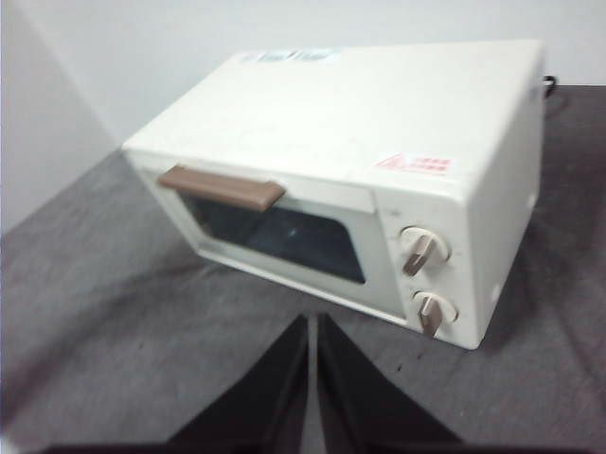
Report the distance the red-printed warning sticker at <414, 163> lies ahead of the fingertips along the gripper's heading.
Around 176mm.
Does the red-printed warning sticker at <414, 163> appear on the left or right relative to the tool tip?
Right.
